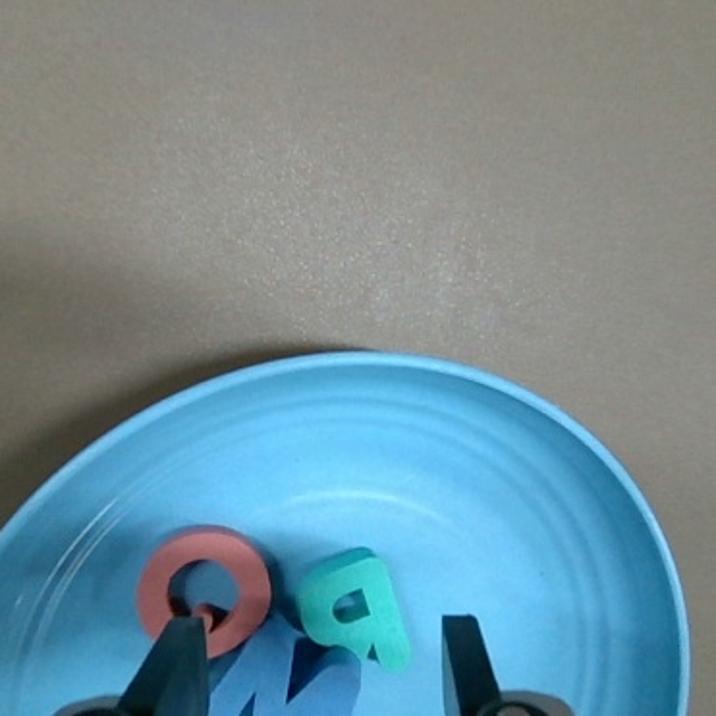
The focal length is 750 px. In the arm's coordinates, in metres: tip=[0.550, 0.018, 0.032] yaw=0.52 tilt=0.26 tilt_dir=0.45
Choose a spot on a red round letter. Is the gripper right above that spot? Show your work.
Red round letter: at (209, 587)
Going straight down, the gripper lands at: (302, 602)
Gap right in the image ≈ -0.023 m
Gap up in the image ≈ 0.005 m
Image right, in the arm's axes = (cos(yaw), sin(yaw)) = (cos(0.52), sin(0.52)) = (0.868, 0.497)
Image up, in the arm's axes = (-sin(yaw), cos(yaw)) = (-0.497, 0.868)
Move = gap right · image right + gap up · image up = -0.023 · (0.868, 0.497) + 0.005 · (-0.497, 0.868) = (-0.022, -0.007) m
Goal = tip + move = (0.550, 0.018) + (-0.022, -0.007) = (0.528, 0.011) m
Distance to move = √((-0.022)² + (-0.007)²) = 0.023 m
Lined up (within 0.02 m)? 0.023 ≥ 0.02, so no
